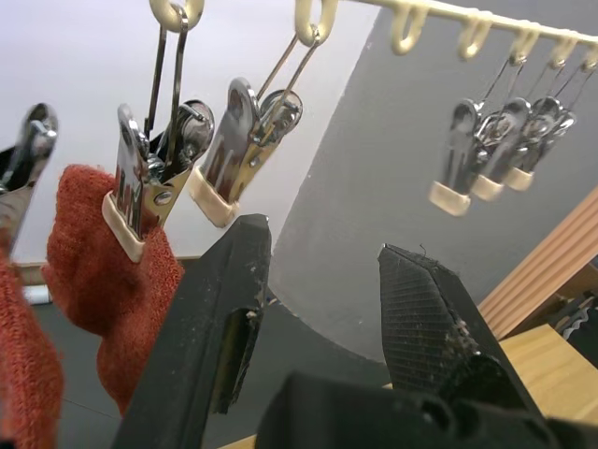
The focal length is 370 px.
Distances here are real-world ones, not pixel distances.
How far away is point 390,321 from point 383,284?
0.038ft

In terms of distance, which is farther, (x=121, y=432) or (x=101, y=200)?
(x=101, y=200)

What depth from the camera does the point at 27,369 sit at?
10.7 centimetres

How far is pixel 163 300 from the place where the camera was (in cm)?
12.6

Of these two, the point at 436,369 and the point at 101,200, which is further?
the point at 101,200

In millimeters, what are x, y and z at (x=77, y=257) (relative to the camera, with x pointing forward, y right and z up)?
(160, -96, -15)

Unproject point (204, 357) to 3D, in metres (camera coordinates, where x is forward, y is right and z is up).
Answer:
(0.057, -0.014, -0.021)

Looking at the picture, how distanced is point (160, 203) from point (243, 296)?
0.08m

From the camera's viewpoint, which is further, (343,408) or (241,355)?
(241,355)

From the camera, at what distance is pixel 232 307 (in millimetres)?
65

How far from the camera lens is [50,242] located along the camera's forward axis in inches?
6.81

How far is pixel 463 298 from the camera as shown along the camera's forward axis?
75 millimetres

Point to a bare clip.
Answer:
(237, 155)

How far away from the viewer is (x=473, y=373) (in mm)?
63

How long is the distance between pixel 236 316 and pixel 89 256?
11.8cm

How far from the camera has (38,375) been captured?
108 millimetres

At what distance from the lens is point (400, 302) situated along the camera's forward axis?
8.7 cm
